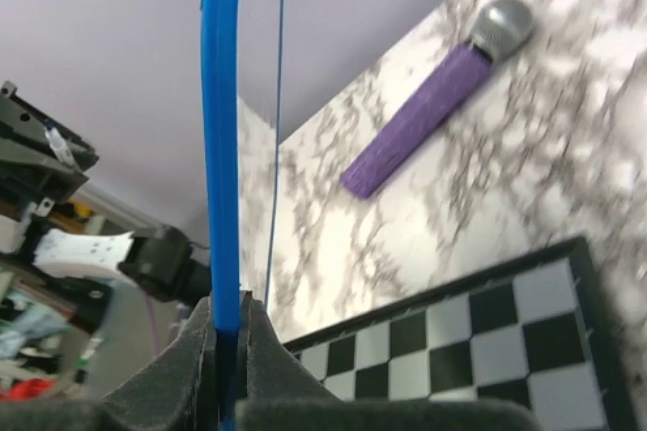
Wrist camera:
In the image, is the chessboard @ (516, 332) down or up with respect to the purple cylinder?
1: up 2: down
-> 2
Is the purple cylinder less broad than 2 cm?
1: No 2: Yes
-> 1
To get the purple cylinder over to the chessboard @ (516, 332), would it have to move closer to the camera or farther from the camera?
1: farther 2: closer
-> 2
Horizontally speaking, does the purple cylinder need to move left or right to be in the middle of the image?
1: left 2: right
-> 1
Should the chessboard @ (516, 332) go left or right if it is to be horizontally centred in this photo?
1: left 2: right
-> 1
